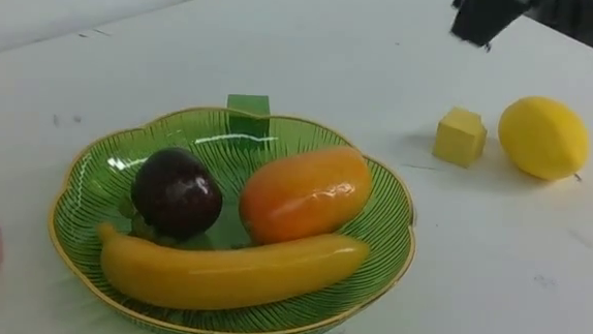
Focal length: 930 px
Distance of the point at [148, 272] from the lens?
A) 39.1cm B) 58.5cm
B

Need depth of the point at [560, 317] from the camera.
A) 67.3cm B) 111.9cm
A

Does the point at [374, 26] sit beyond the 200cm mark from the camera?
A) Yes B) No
B

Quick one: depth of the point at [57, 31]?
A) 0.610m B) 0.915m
B

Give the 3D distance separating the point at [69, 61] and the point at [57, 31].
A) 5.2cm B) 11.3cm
A

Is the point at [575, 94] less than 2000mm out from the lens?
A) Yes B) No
A

